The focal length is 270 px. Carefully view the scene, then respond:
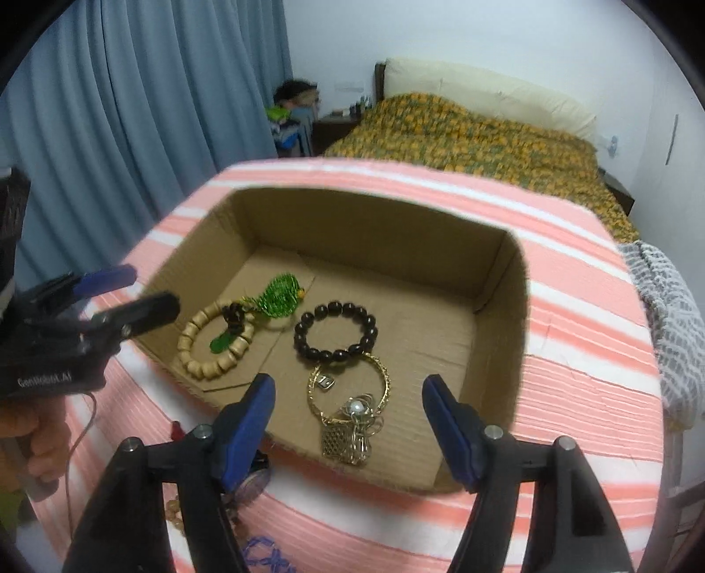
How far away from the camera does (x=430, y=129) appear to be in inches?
54.70

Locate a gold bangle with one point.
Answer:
(386, 379)

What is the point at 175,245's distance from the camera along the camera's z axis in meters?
0.384

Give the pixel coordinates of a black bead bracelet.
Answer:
[335,331]

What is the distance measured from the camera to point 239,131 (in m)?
1.381

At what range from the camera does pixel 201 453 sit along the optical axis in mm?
64

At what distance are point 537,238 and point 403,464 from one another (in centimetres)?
35.5

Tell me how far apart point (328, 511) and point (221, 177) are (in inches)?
26.09

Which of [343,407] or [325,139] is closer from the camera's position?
[343,407]

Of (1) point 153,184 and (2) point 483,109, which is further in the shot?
(2) point 483,109

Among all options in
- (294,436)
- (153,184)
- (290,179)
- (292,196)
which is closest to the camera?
(294,436)

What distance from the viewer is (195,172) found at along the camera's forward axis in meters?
1.283

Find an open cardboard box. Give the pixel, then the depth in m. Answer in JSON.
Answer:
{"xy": [507, 282], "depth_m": 0.189}

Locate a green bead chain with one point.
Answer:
(282, 298)

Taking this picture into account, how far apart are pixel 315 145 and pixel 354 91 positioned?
0.616 metres

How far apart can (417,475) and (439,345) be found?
116 mm

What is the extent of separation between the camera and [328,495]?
0.548ft

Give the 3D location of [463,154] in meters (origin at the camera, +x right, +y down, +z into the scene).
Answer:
(0.625, -0.810, 1.195)

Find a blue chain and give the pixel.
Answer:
[265,558]

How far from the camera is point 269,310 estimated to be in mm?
266

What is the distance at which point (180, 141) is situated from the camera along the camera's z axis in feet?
3.603

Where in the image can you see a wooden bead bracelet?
[207, 364]

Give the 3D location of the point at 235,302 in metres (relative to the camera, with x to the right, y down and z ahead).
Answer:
(-0.119, -0.003, 0.272)
